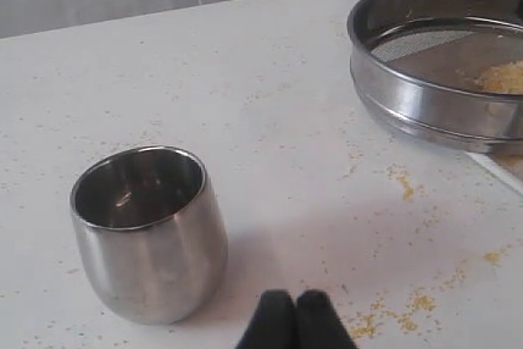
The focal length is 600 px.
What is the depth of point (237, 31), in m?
0.622
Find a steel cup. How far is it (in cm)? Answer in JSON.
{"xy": [148, 232], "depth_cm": 26.3}
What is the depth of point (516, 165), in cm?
40.4
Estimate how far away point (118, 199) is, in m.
0.318
